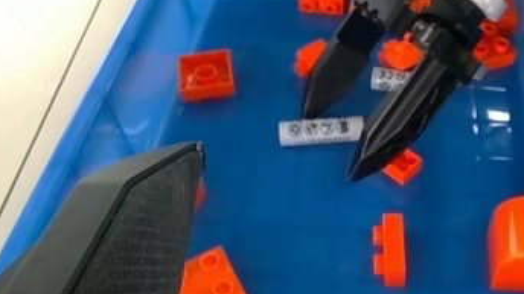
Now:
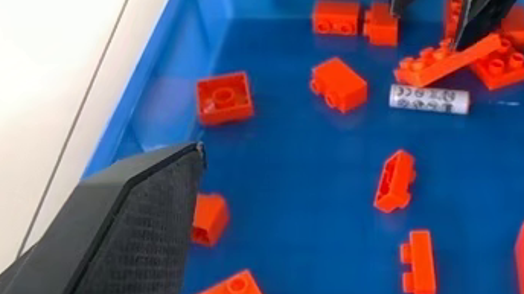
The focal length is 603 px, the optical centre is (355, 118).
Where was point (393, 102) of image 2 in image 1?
[375, 85]
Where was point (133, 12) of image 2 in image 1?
out of view
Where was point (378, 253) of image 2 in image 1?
[351, 234]
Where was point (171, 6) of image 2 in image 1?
out of view
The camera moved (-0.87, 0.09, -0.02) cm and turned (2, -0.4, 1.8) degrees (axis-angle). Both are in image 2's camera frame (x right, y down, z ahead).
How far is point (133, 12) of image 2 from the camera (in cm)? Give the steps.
Same point in image 1: out of view, so can't triangulate
Depth by eye: about 41.9 cm
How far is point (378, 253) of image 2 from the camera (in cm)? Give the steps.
Same point in image 1: (351, 234)
Lens distortion: small
Without the rotation = (351, 234) rotated by (-2, 0.4, -1.8) degrees = (359, 256)
Parallax in x = 359 - 378 = -19 px
Pixels from centre = 359 - 355 = 4 px
Depth = (focal length * move right - pixels from centre * move ahead) / parallax = (603 * (-0.87) - 4 * (-0.02)) / (-19) = (-524.61 - (-0.08)) / (-19) = -524.53 / (-19) = 27.6 cm
